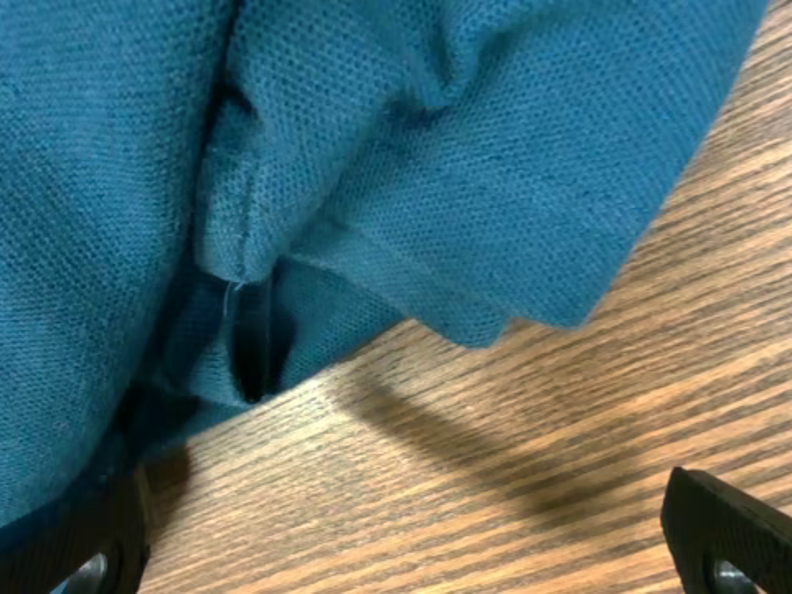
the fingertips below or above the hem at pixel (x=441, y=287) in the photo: below
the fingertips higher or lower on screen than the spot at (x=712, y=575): higher
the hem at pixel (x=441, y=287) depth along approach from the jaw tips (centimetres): 1
